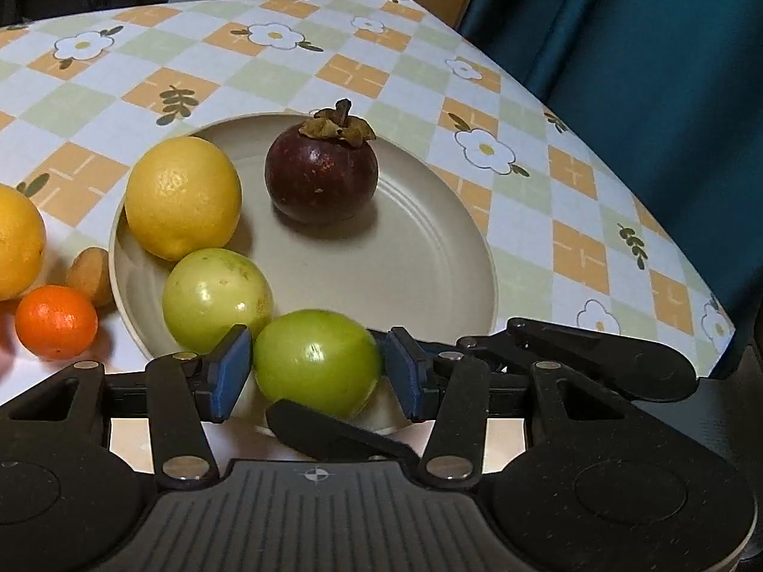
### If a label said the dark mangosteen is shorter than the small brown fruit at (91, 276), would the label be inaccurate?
Yes

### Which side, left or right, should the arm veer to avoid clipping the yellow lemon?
Right

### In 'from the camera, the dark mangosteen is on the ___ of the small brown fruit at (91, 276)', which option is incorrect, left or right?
Left

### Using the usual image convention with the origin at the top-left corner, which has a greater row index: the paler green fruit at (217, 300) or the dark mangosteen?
The paler green fruit

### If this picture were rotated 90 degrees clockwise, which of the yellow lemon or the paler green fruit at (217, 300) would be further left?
The paler green fruit

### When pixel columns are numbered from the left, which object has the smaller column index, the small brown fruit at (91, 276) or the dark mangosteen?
The small brown fruit

